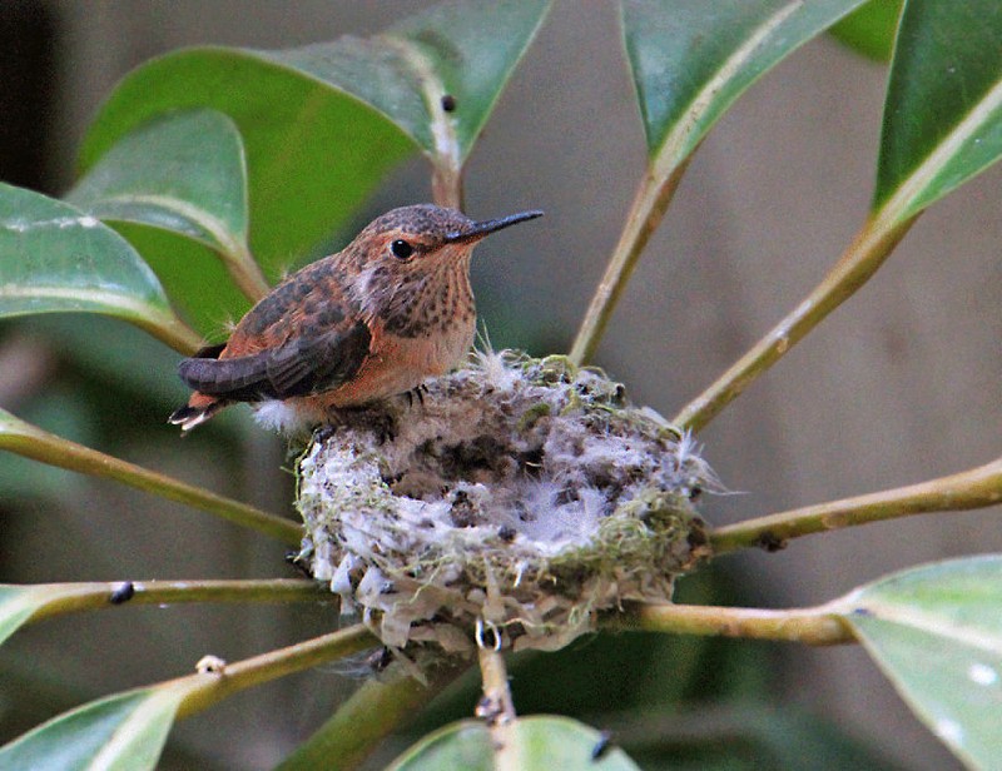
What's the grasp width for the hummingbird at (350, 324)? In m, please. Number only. 0.026
